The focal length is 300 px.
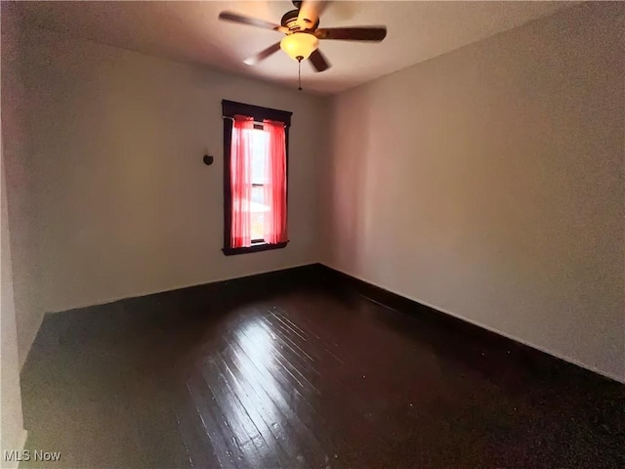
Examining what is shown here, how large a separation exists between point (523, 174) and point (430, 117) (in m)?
1.05

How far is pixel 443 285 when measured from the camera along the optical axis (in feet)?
9.82

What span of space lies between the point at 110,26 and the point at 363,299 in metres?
3.57

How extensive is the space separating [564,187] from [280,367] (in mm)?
2446

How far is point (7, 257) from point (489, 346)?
3.32 metres

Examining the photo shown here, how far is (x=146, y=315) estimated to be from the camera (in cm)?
305

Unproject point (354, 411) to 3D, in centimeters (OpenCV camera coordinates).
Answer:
(25, 109, 184)

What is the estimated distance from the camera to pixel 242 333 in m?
2.77

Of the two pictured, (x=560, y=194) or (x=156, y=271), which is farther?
(x=156, y=271)

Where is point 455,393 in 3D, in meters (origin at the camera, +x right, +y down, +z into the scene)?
(0.96, 1.07, 2.02)

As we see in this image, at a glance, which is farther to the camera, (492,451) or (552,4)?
(552,4)

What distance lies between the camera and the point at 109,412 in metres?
1.77

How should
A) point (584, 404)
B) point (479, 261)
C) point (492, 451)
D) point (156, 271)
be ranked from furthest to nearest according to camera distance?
point (156, 271)
point (479, 261)
point (584, 404)
point (492, 451)

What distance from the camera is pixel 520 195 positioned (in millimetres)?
2375

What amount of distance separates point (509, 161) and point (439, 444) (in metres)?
2.09

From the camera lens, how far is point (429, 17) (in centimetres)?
220

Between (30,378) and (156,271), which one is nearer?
(30,378)

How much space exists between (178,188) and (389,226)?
2397 mm

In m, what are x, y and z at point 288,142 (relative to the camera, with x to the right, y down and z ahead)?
(-0.32, -1.23, 4.02)

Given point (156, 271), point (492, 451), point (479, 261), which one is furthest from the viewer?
point (156, 271)

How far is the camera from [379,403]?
192 cm

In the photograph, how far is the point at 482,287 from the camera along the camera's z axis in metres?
2.69

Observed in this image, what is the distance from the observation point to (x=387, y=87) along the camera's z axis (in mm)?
3359
